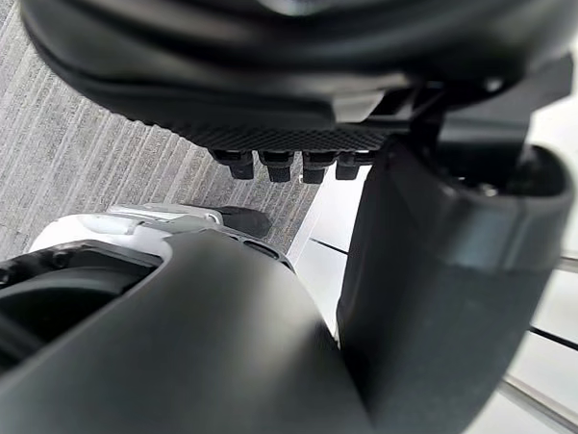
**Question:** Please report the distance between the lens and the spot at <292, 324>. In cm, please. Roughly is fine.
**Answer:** 8

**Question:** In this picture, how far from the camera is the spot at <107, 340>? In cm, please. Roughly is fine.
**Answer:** 6

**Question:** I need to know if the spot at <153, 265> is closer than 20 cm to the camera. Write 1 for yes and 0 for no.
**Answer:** 1

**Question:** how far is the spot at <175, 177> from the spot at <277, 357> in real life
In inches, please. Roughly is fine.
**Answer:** 22

